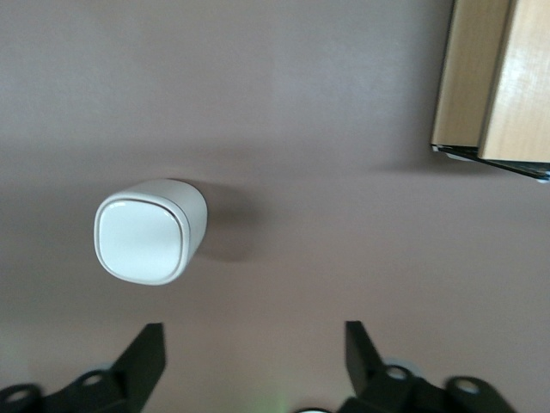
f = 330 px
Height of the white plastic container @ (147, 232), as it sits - 140mm.
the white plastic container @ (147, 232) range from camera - 441mm.
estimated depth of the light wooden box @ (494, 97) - 353mm.
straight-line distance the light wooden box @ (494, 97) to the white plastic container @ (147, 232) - 444mm.
